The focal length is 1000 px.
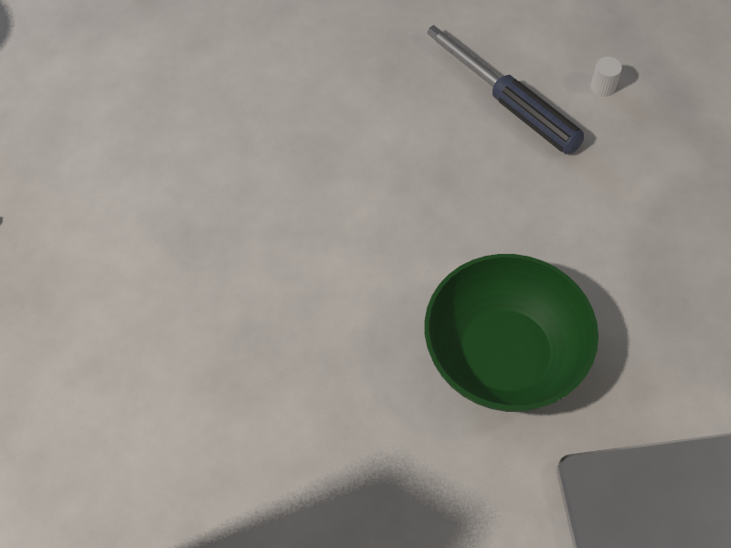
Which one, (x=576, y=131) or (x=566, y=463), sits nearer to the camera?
(x=566, y=463)

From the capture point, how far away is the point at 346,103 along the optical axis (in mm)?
767

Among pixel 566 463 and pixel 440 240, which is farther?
pixel 440 240

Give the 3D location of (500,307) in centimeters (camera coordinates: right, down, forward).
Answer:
(9.1, 2.3, 67.5)

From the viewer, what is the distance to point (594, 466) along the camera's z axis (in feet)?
2.012

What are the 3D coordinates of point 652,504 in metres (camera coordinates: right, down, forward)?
(0.173, 0.139, 0.601)

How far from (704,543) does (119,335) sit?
15.51 inches

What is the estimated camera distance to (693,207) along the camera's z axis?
716 mm

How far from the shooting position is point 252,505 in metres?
0.617

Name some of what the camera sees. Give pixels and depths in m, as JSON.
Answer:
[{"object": "screwdriver", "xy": [518, 99], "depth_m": 0.741}]

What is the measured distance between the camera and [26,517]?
616 mm

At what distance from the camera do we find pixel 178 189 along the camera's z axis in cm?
73.2

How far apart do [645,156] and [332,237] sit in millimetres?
240

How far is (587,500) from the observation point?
1.978 feet

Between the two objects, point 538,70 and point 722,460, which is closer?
point 722,460

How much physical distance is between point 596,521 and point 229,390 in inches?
9.63

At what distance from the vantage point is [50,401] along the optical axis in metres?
0.653

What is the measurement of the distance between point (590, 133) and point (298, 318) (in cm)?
26.3
